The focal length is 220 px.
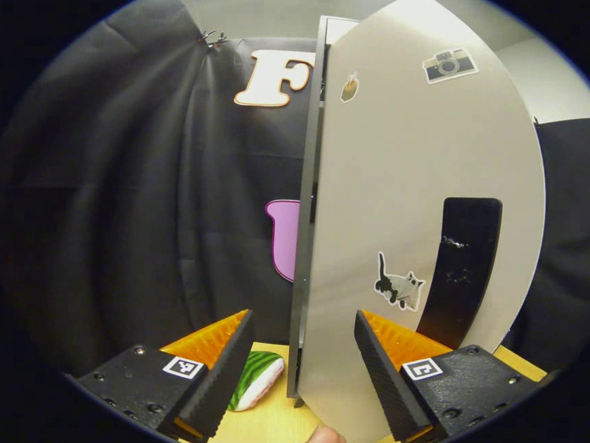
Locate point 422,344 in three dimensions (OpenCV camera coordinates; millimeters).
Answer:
(65, 73, 81)

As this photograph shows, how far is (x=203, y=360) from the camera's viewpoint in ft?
0.244

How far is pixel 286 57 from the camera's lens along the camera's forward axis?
553mm

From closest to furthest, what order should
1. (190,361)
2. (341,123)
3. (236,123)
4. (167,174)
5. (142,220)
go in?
(190,361)
(341,123)
(142,220)
(167,174)
(236,123)

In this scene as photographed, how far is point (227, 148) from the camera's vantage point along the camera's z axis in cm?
60.8

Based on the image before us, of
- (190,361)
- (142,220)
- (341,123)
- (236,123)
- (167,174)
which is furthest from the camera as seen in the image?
(236,123)

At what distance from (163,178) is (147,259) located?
250 mm

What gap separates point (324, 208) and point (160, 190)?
1.547ft

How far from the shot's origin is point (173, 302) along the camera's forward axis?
0.532m

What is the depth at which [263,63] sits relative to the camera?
1.832 feet

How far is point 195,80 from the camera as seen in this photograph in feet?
1.804

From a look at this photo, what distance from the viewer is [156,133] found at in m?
0.460

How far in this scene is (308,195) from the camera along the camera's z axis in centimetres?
28.7

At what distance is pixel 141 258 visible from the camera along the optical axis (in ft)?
1.475

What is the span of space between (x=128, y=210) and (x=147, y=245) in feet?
0.378

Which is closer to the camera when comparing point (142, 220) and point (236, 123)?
point (142, 220)

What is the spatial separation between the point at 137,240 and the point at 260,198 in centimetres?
37.7

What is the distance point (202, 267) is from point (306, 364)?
1.526ft

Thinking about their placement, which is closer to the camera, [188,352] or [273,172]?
[188,352]

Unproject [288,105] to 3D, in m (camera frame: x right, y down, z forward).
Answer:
(-0.024, -0.405, 0.583)

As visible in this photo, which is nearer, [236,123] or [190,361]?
[190,361]

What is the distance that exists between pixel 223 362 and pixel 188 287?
0.618m

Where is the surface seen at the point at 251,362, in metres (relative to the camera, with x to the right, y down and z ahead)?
(-0.120, 0.417, 0.450)
